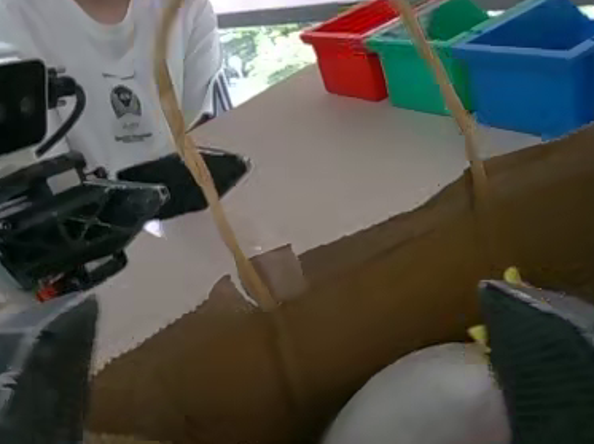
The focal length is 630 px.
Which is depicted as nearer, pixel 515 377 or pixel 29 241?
pixel 515 377

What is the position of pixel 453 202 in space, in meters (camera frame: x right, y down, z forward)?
(0.061, -0.008, 0.259)

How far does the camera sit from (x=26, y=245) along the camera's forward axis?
10.02 inches

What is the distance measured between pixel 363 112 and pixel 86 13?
0.469 meters

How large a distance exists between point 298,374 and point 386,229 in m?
0.068

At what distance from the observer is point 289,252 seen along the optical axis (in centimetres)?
24.5

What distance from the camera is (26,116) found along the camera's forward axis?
0.884 feet

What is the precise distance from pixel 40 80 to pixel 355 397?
193mm

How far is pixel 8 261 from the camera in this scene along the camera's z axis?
253 millimetres

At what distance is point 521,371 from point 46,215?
21.4cm

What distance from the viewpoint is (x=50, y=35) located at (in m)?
0.898

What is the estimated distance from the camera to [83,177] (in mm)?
281

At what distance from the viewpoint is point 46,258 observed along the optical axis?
0.257m

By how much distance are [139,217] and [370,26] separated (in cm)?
61.7

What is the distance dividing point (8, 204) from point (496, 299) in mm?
222

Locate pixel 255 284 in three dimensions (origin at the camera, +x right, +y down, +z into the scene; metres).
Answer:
(-0.016, 0.024, 0.242)

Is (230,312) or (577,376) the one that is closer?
(577,376)

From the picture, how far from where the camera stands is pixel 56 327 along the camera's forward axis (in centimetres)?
8.1

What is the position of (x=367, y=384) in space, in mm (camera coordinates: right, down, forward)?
(27, 65, 252)

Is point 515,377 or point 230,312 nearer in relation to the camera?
point 515,377

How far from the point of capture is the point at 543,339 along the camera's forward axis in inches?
3.41
